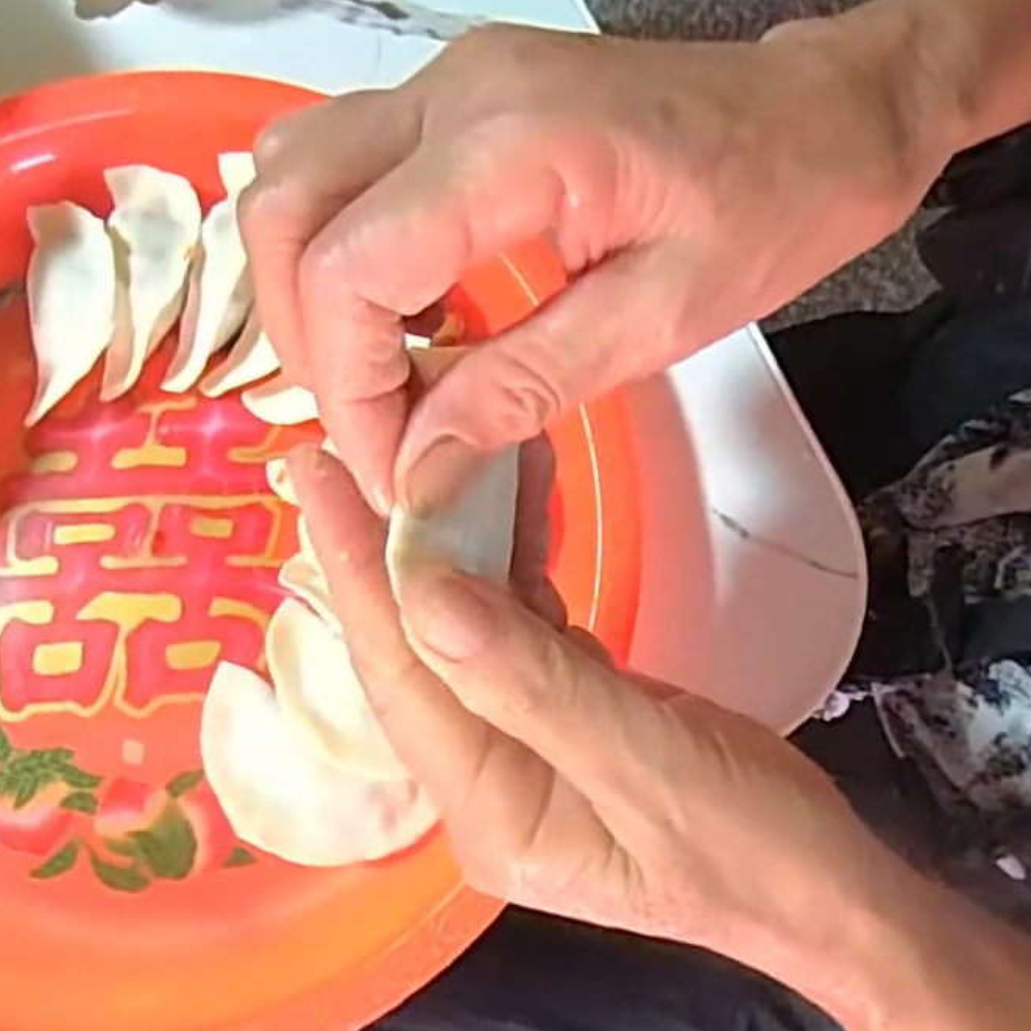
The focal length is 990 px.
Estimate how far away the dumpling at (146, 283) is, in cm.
32.5
